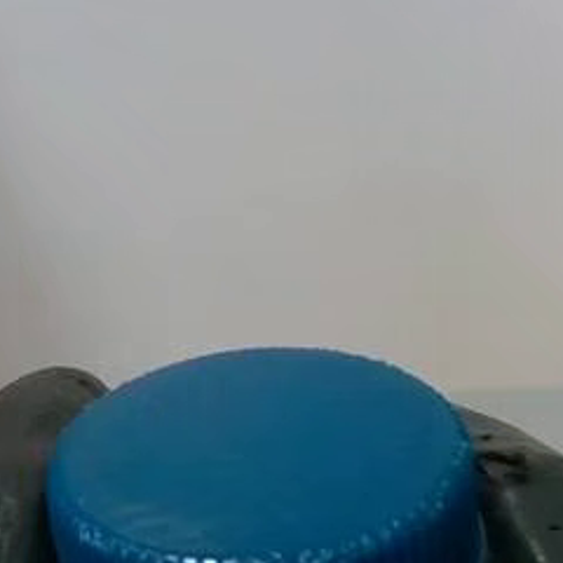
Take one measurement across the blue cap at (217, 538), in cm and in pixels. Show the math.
Actual size ≈ 2.9 cm
Endpoints: (60, 558), (474, 506)
Apparent size = sqrt((474 - 60)^2 + (558 - 506)^2) = 417 px
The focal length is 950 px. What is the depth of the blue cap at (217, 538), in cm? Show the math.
Distance = focal length * actual size / apparent size = 950 * 2.9 / 417 = 6.6 cm
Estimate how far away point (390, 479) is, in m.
0.066
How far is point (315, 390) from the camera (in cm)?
7.8
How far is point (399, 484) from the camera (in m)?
0.066
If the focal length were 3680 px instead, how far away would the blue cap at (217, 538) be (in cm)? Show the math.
Distance = focal length * actual size / apparent size = 3680 * 2.9 / 417 = 25.6 cm
